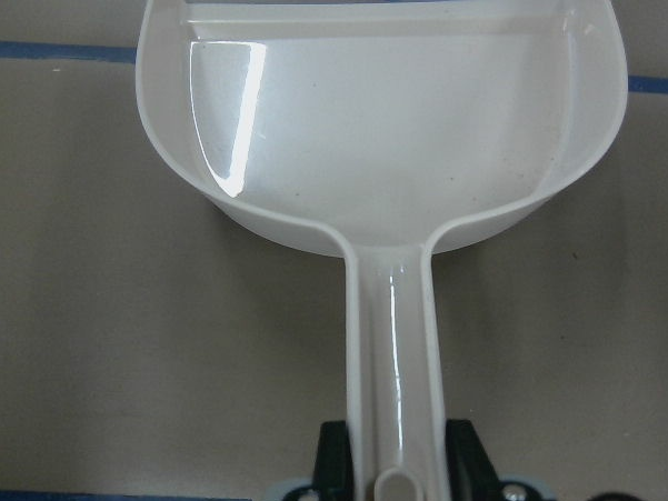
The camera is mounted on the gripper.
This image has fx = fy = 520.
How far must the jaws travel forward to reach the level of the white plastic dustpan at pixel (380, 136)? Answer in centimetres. around 12.1 centimetres
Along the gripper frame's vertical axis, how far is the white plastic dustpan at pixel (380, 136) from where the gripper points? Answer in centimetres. up by 11.3 centimetres
